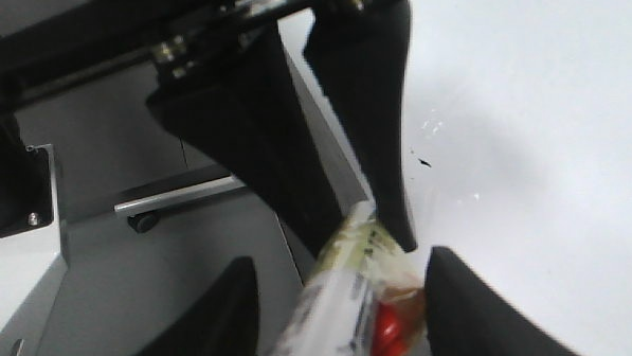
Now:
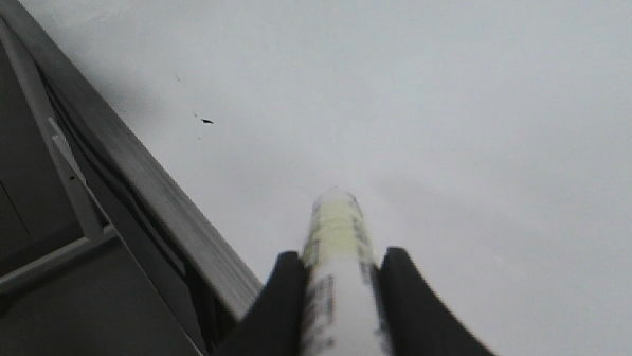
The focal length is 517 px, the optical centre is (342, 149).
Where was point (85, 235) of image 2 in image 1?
[230, 175]
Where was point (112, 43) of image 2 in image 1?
hidden
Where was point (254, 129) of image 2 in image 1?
[477, 185]
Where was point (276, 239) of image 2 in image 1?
hidden
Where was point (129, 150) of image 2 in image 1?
[336, 164]
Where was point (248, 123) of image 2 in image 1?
[471, 175]
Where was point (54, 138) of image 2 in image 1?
hidden
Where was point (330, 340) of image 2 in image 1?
moved
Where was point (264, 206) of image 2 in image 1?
hidden
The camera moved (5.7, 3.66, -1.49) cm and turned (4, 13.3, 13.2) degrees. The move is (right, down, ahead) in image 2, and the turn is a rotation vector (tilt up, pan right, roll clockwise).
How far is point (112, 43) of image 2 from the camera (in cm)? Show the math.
In image 1: hidden, so can't triangulate
Depth by eye: about 35.1 cm
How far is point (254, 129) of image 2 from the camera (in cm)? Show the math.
In image 1: (477, 185)
Lens distortion: small
Corrected for the turn = (477, 185) rotated by (-4, -13.3, -13.2) degrees = (364, 202)
Parallax in x = 364 - 254 = 110 px
Pixels from centre = 364 - 342 = 22 px
Depth = (focal length * move right - pixels from centre * move ahead) / parallax = (517 * 5.7 - 22 * (-1.49)) / 110 = (2946.9 - (-32.78)) / 110 = 2979.68 / 110 = 27.1 cm
